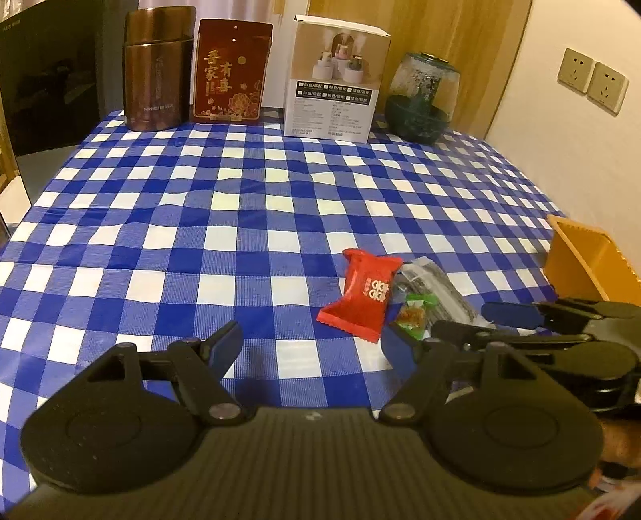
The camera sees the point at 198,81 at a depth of 37.5 cm.
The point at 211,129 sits 41.3 cm from the camera.
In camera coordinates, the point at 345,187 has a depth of 35.1 cm.
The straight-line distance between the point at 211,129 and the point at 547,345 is 47.0 cm.
